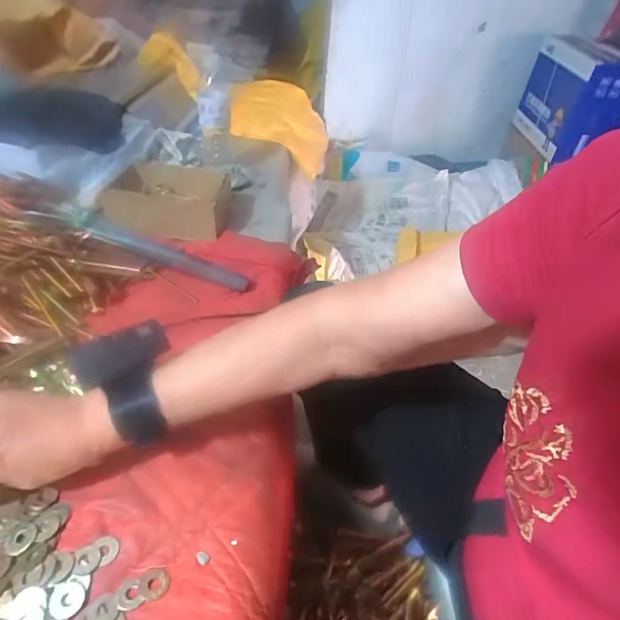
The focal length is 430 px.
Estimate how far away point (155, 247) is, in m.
0.575
